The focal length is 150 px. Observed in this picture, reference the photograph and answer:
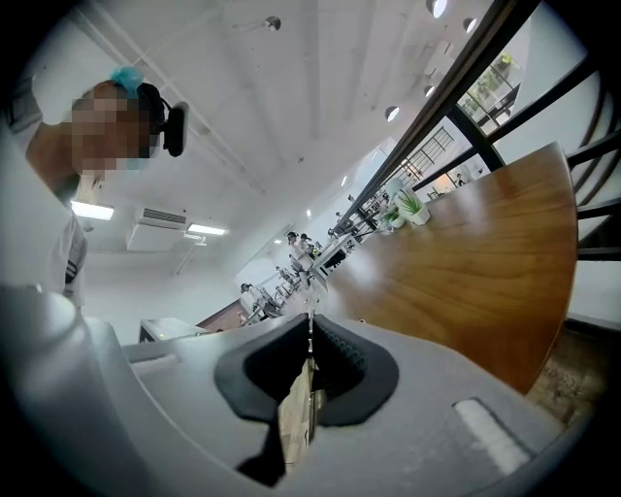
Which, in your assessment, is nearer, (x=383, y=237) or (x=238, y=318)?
(x=383, y=237)

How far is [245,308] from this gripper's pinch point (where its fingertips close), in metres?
5.28

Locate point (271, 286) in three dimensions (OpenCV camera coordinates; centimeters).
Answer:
(-140.1, 156.3, 501.7)

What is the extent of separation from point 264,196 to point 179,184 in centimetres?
240.1

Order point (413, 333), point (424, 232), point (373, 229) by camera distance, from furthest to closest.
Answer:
1. point (373, 229)
2. point (424, 232)
3. point (413, 333)

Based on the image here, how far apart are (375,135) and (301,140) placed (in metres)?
2.43

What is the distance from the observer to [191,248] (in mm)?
2904

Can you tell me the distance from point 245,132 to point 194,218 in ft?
7.44

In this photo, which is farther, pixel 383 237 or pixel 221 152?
pixel 221 152

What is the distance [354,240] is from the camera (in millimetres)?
2157

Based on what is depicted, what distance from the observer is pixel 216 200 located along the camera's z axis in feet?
10.29

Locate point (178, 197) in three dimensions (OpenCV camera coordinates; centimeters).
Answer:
(-257.4, -88.3, 221.6)

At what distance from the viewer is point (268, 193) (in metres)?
4.21

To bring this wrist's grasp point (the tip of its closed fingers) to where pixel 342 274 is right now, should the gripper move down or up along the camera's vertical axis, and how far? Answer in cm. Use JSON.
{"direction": "down", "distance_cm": 10.8}

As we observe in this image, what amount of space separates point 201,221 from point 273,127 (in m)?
2.82

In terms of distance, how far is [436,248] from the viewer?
0.880 ft

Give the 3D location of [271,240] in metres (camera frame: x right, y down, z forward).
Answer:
(-1.239, -0.087, 4.531)

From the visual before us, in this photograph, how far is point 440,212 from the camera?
0.37 metres

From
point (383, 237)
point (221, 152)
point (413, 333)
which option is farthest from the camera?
point (221, 152)

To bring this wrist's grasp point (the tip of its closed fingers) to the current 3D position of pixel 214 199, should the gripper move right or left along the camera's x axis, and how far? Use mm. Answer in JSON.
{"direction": "left", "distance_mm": 2265}

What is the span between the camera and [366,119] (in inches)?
148.47

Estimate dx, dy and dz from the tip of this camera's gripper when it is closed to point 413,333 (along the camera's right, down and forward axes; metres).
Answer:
(0.150, 0.072, 0.054)

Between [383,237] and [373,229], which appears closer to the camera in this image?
[383,237]

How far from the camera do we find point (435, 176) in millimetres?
535

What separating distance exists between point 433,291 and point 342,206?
183.77 inches

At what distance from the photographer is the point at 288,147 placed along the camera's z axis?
3.52m

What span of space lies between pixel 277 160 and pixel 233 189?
4.732 feet
